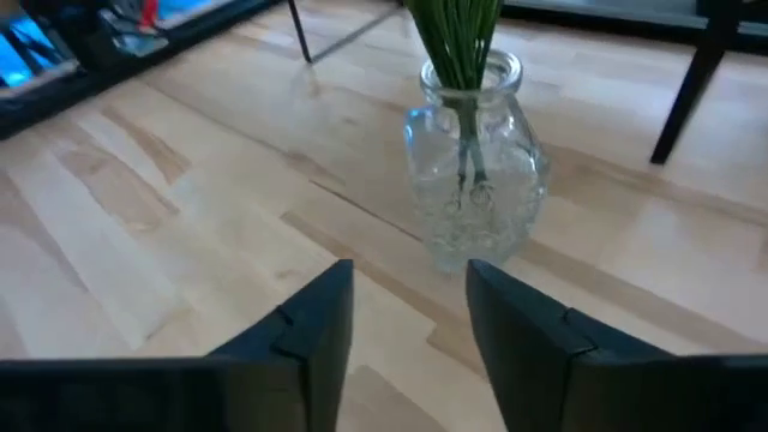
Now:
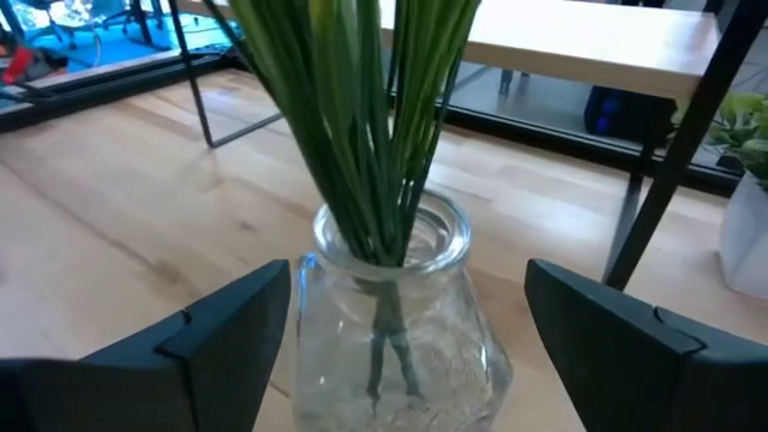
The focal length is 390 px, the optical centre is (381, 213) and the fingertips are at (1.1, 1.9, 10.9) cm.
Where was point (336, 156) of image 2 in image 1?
[436, 21]
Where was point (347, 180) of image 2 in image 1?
[443, 38]
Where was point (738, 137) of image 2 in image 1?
out of view
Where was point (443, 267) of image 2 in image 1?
[503, 88]
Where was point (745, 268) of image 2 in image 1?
out of view
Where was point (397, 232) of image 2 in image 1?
[474, 75]
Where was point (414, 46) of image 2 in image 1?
out of view
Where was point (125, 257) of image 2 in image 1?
[265, 149]
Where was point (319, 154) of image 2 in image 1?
[424, 22]
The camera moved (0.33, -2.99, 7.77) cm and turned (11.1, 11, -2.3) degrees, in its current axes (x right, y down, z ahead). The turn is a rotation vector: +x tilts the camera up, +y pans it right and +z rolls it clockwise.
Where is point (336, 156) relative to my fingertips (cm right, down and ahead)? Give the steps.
In image 1: (436, 21)
Lens distortion: small
With the camera's turn undone = (436, 21) rotated by (-11.1, -11, 2.3) degrees = (365, 110)
Parallax in y = 110 - 156 = -46 px
Pixels from centre = 110 - 213 = -103 px
Depth = (focal length * move down - pixels from centre * move ahead) / parallax = (390 * (-2.99) - (-103) * 7.77) / (-46) = (-1166.1 - (-800.31)) / (-46) = -365.79 / (-46) = 8.0 cm
Right of the camera = (x - centre x) * depth / focal length = (336 - 381) * 8.0 / 390 = -0.9 cm
Down from the camera = (y - centre y) * depth / focal length = (156 - 213) * 8.0 / 390 = -1.2 cm
From the fingertips = (right, down, depth) - fingertips = (-0.9, -1.2, 8.0) - (1.1, 1.9, 10.9) = (-2.0, -3.1, -2.9) cm
Between the fingers? no
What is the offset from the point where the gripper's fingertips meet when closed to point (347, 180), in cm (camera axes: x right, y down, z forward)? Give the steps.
In image 1: (443, 38)
Lens distortion: too large to triangulate
Depth ≈ 9.3 cm
Right of the camera = (x - centre x) * depth / focal length = (347 - 381) * 9.3 / 390 = -0.8 cm
Down from the camera = (y - centre y) * depth / focal length = (180 - 213) * 9.3 / 390 = -0.8 cm
From the fingertips = (right, down, depth) - fingertips = (-0.8, -0.8, 9.3) - (1.1, 1.9, 10.9) = (-1.9, -2.7, -1.6) cm
Between the fingers? no
